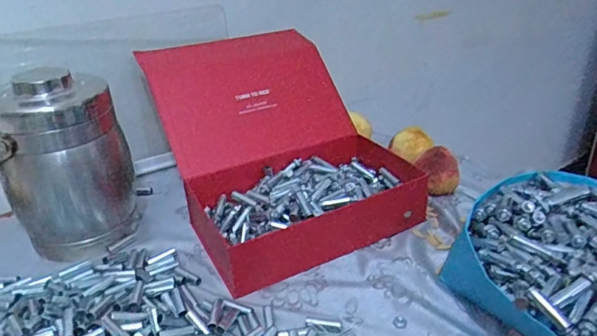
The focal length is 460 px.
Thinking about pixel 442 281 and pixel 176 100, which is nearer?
pixel 442 281

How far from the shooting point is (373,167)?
0.73 metres

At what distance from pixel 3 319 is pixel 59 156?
19.9 cm

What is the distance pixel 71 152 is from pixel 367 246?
1.343 ft

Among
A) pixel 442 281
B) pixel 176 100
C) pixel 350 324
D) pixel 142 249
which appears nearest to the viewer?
pixel 350 324

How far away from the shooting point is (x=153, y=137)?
33.32 inches

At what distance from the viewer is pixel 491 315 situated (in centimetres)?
50.4

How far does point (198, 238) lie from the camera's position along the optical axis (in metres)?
0.66

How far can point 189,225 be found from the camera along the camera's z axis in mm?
678

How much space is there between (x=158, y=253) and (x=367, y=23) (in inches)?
34.33

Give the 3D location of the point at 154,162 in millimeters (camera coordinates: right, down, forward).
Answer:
(-257, -10, 822)

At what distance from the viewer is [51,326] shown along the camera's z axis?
48.2 centimetres

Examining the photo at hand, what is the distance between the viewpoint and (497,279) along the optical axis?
46.7cm

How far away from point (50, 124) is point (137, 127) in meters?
0.27

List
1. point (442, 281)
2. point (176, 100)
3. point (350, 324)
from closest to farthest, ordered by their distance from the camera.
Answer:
point (350, 324) → point (442, 281) → point (176, 100)

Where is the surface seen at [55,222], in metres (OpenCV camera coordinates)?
(-0.319, 0.071, 0.605)

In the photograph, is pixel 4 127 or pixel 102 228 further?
pixel 102 228

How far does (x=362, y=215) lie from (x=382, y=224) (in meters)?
0.03

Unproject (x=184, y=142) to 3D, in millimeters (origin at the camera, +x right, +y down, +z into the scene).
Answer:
(-166, -37, 670)

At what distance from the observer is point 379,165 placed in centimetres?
72.4

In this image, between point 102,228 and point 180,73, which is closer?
point 102,228

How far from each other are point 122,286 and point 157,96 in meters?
0.28

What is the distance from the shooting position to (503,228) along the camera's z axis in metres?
0.50
